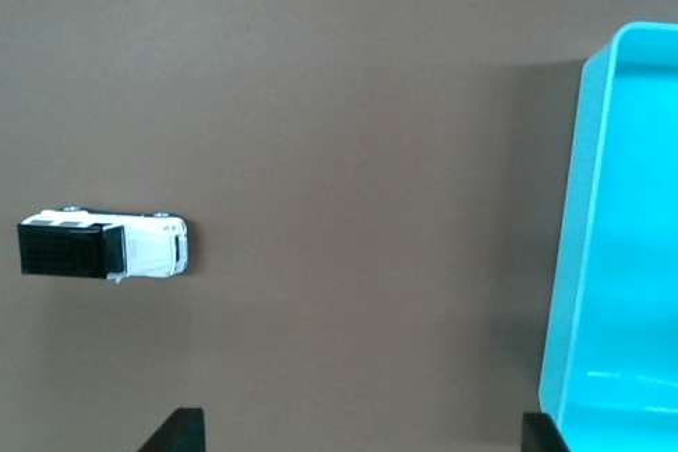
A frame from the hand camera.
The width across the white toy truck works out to 0.054 m.
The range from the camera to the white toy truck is 0.418 m.
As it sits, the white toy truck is 0.052 m tall.
